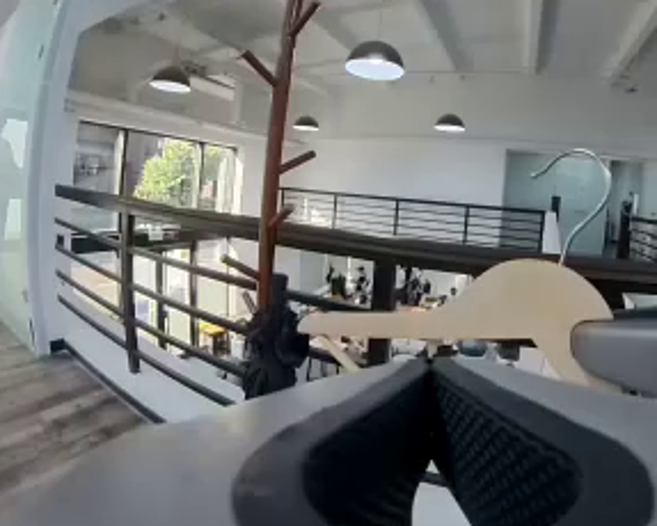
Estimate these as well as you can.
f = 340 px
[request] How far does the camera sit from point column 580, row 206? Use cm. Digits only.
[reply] 514
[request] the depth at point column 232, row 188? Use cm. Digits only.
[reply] 723
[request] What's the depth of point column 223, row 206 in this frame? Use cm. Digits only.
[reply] 718
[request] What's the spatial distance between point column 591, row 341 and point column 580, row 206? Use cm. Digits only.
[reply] 674
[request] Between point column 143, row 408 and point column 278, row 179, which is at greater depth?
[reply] point column 143, row 408
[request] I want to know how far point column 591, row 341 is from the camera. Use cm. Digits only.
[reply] 14
